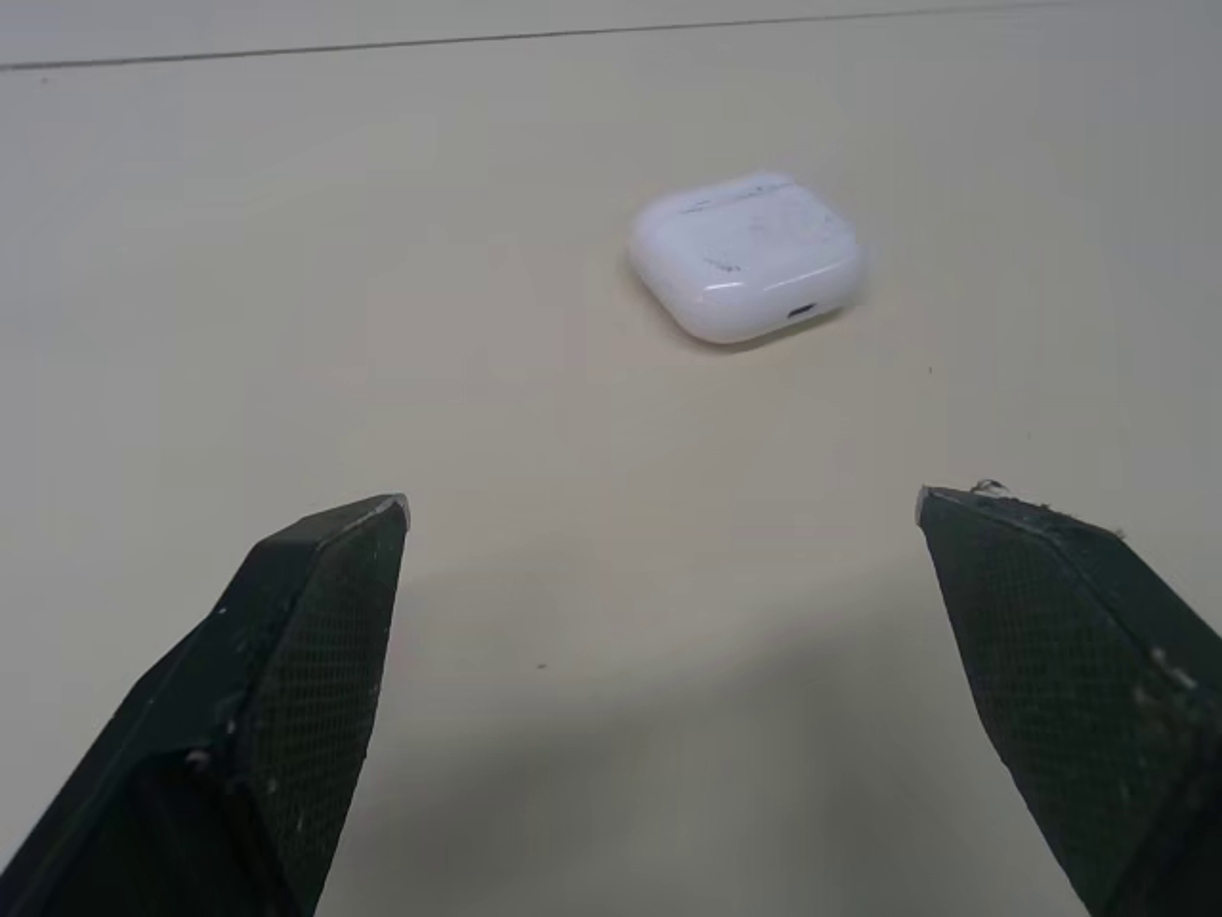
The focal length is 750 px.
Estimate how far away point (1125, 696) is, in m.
0.062
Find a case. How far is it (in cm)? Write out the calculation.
Position in the image: (747, 255)
Edges: (646, 286), (851, 227)
Apparent size = sqrt((851 - 646)^2 + (286 - 227)^2) = 213 px
Physical size: about 5.4 cm
Depth = focal length * physical size / apparent size = 750 * 5.4 / 213 = 19.0 cm
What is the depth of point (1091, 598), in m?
0.066
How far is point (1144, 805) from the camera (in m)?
0.060
